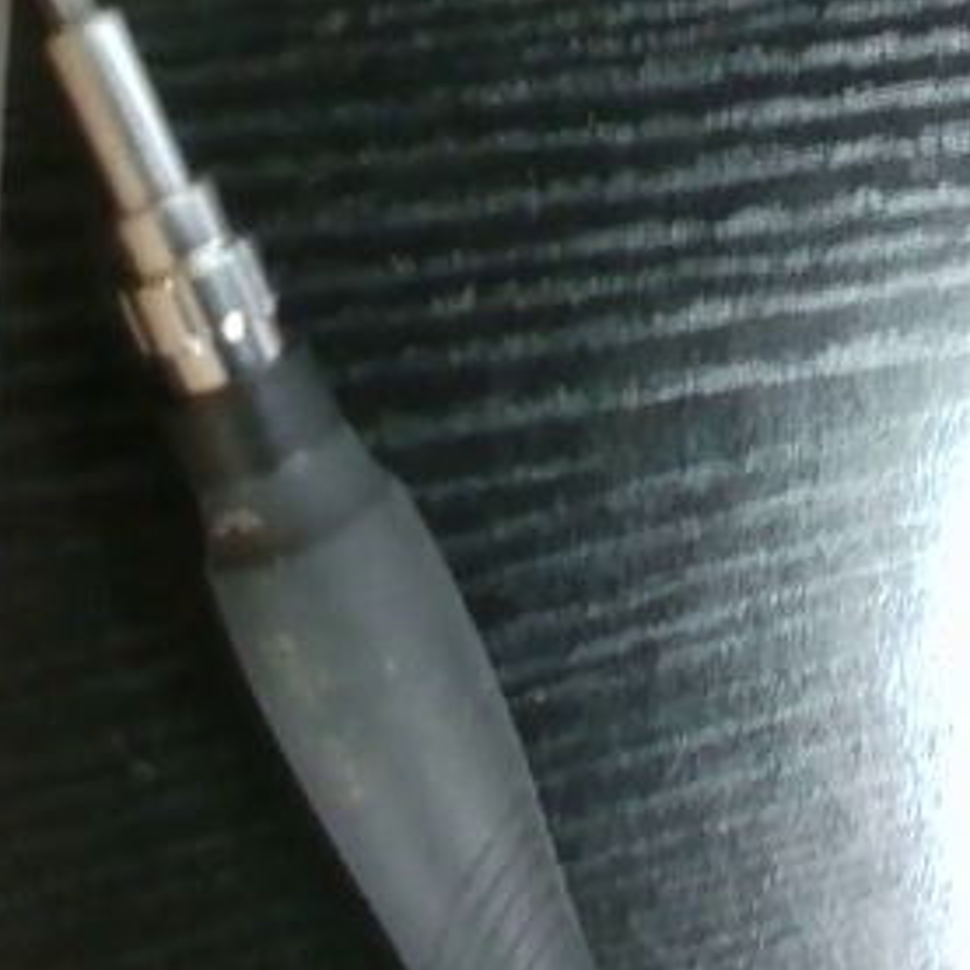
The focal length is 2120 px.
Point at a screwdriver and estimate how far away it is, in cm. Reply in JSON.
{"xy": [348, 625], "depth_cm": 19.4}
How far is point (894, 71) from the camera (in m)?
0.222
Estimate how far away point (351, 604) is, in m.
0.194
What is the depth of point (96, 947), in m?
0.209
